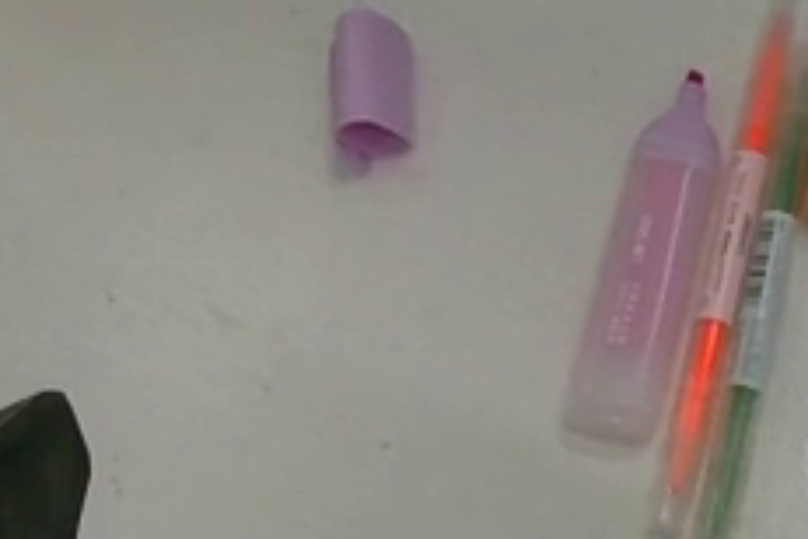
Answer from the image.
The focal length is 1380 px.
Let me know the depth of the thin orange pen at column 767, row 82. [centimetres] Looks like 37.1 centimetres.
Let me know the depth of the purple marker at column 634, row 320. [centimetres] Looks like 34.4 centimetres.
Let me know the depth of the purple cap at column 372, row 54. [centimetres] Looks like 38.6 centimetres.
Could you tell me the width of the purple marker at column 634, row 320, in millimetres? Probably around 22 millimetres.
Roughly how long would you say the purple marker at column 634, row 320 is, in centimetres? Estimated 10.1 centimetres.
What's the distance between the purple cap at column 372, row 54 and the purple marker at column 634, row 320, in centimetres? Roughly 11.0 centimetres.
